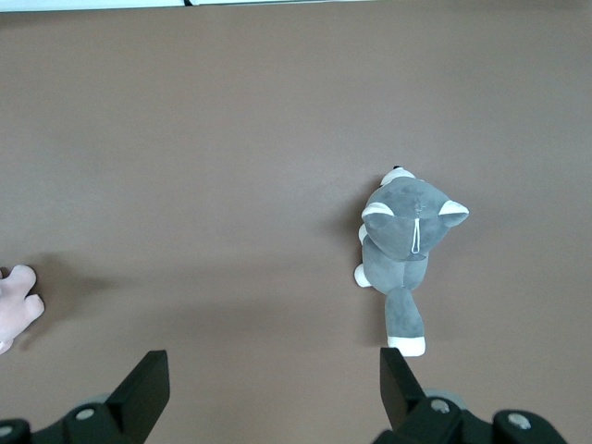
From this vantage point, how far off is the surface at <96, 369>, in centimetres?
62.0
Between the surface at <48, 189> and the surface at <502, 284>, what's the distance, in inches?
31.7
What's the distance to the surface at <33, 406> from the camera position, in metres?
0.622
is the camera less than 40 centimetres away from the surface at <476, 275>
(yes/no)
No
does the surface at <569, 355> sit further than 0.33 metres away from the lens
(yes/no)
Yes
